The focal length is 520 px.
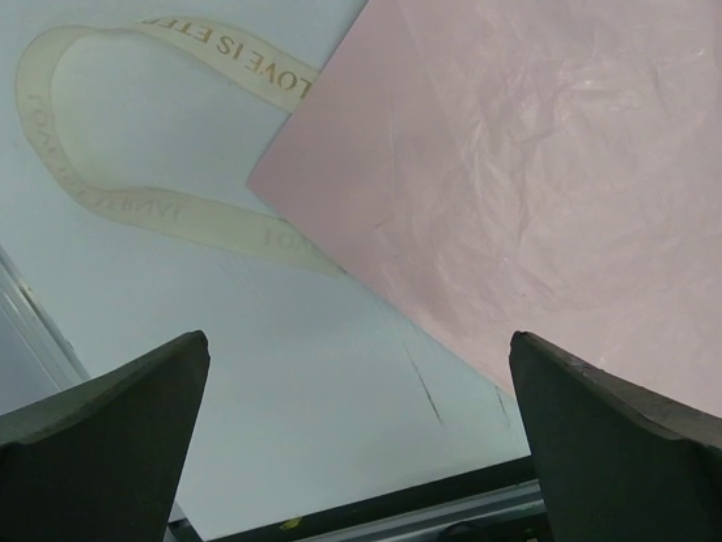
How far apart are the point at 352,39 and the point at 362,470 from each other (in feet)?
0.851

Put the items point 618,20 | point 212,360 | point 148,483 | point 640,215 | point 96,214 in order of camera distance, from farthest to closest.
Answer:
1. point 212,360
2. point 96,214
3. point 640,215
4. point 618,20
5. point 148,483

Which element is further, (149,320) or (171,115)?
(149,320)

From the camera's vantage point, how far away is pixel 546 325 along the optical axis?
28.9 centimetres

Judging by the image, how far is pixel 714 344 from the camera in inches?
11.24

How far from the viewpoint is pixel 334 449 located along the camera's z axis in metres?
0.333

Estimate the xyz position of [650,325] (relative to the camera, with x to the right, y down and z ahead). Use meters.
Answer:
(0.163, 0.031, 0.284)

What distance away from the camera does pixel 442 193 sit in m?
0.267

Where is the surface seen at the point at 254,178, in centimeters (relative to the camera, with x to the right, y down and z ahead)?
(-5.6, -4.8, 27.3)

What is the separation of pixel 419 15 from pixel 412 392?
0.677ft

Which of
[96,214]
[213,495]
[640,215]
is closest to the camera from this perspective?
[640,215]

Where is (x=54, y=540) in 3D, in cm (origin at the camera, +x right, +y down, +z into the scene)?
(-4.6, 4.0, 7.6)

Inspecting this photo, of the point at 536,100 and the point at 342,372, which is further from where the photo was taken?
the point at 342,372

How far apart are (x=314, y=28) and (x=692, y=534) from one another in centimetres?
24.4

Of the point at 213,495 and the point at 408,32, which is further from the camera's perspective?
the point at 213,495

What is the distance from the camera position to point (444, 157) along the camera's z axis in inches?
10.27

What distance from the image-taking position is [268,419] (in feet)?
1.078

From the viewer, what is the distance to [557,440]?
0.112 m

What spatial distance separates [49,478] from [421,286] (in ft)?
0.744

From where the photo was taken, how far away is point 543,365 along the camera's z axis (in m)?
0.121

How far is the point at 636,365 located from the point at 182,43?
0.986 feet

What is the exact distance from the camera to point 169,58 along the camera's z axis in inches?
10.10

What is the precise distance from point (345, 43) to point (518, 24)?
81mm
